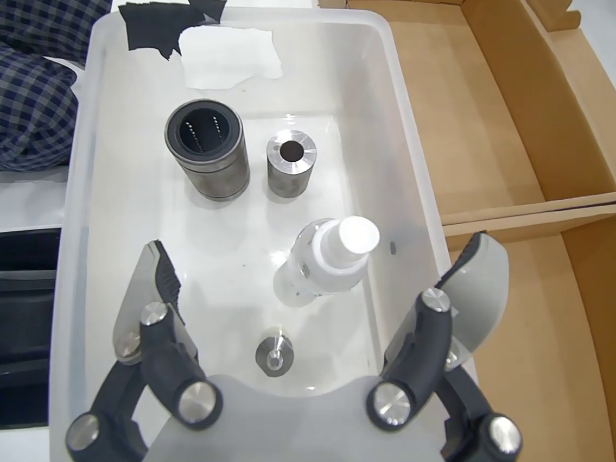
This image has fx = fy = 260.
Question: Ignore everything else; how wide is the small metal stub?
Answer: approximately 2.4 cm

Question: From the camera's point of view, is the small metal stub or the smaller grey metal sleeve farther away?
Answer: the smaller grey metal sleeve

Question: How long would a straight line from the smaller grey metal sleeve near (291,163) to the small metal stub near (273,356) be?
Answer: approximately 13.2 cm

